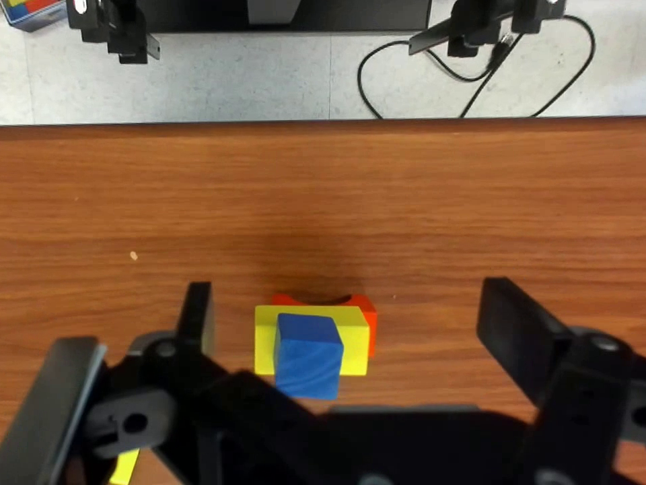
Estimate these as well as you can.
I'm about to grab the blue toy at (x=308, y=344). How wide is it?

about 3 cm

